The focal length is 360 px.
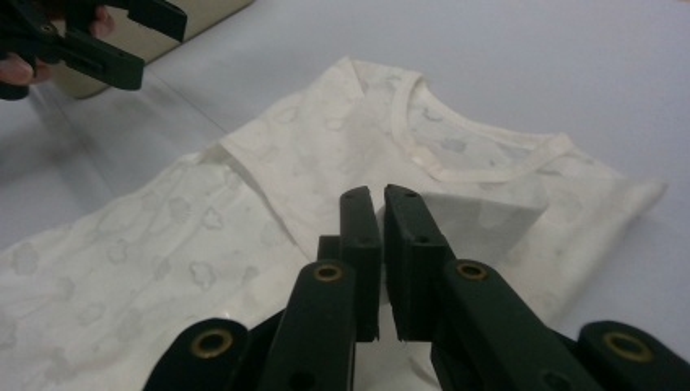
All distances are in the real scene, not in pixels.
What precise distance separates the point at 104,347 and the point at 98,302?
0.105 feet

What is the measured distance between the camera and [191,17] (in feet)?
1.254

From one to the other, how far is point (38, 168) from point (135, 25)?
16.3cm

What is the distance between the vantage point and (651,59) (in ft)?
0.761

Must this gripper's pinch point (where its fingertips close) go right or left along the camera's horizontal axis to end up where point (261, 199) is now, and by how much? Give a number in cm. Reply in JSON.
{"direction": "left", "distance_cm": 6.1}

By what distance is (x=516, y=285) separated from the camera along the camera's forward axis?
148 millimetres

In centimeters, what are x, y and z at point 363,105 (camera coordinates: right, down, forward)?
(1.4, -6.5, 25.7)

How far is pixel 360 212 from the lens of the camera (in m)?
0.094

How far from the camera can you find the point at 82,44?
19.9 cm

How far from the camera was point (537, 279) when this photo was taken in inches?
6.10

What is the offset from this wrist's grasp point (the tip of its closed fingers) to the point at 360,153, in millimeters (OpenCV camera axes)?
(1, -32, 111)

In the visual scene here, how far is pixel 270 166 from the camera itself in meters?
0.236

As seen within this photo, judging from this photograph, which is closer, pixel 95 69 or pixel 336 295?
pixel 336 295

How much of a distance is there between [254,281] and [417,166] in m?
0.112

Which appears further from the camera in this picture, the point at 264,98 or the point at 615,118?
the point at 264,98

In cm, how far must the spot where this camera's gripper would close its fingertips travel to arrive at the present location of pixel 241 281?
10.5

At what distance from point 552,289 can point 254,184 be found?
0.175m

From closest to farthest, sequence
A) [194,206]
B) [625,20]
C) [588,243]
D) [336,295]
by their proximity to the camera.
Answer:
[336,295] → [588,243] → [194,206] → [625,20]

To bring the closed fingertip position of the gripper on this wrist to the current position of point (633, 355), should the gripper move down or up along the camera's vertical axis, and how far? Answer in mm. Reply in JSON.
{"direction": "down", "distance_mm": 18}

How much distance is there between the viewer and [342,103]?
0.258m

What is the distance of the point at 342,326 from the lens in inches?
2.23

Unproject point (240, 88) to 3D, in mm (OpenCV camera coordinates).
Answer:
(-93, -94, 314)

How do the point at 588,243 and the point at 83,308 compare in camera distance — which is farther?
the point at 83,308

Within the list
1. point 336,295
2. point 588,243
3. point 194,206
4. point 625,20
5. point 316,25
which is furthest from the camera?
point 316,25

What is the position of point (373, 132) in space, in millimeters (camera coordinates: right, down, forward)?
(19, -41, 235)

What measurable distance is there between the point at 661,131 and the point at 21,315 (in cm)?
38.3

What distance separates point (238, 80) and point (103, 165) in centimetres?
13.3
